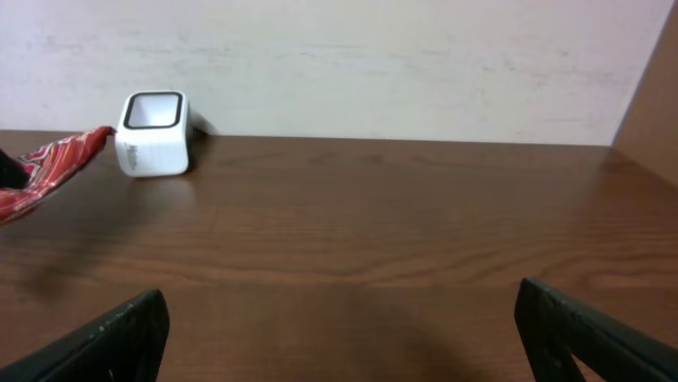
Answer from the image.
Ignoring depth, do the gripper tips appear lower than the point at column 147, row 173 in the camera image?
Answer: Yes.
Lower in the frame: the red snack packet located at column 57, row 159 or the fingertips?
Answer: The fingertips.
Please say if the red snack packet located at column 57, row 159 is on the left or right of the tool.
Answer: Left.
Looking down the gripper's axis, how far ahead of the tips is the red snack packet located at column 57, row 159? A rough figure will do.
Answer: 20 centimeters.
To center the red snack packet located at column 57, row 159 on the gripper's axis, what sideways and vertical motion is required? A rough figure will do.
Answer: Left 24 centimeters / down 3 centimeters.
